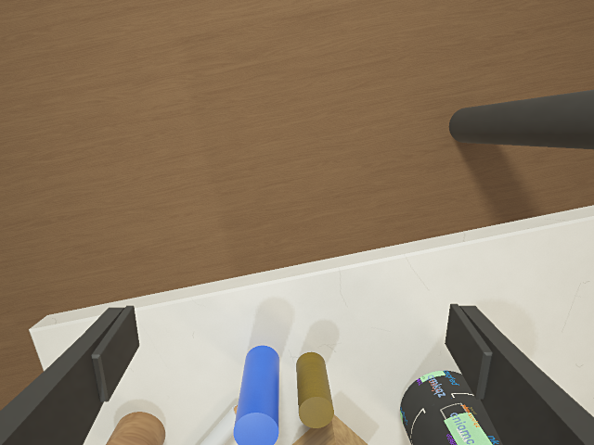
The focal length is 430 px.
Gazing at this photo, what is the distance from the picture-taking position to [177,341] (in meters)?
0.33

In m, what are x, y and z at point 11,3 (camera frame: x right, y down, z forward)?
(-0.683, -0.525, 1.023)

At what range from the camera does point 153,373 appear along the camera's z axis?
13.14 inches

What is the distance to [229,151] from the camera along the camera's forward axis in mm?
1111

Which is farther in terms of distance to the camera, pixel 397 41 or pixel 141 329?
pixel 397 41

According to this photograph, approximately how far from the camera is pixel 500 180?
115.0 centimetres

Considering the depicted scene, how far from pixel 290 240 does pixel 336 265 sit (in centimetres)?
83.8

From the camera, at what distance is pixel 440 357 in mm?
339

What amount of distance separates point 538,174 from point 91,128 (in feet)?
3.87

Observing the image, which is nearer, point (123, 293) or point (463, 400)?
point (463, 400)

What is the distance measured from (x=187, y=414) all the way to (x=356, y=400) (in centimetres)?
13.7

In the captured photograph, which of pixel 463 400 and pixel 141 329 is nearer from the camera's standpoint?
pixel 463 400

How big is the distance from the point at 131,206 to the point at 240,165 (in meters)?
0.31

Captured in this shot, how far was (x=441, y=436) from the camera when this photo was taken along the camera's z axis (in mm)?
278

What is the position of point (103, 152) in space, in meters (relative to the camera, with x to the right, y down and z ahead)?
(-0.498, -0.180, 1.101)

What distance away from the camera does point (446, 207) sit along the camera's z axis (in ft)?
3.81

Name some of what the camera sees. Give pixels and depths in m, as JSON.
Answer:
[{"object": "cylinder", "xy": [259, 399], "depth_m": 0.265}, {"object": "marker", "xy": [222, 429], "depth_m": 0.331}]

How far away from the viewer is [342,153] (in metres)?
1.12
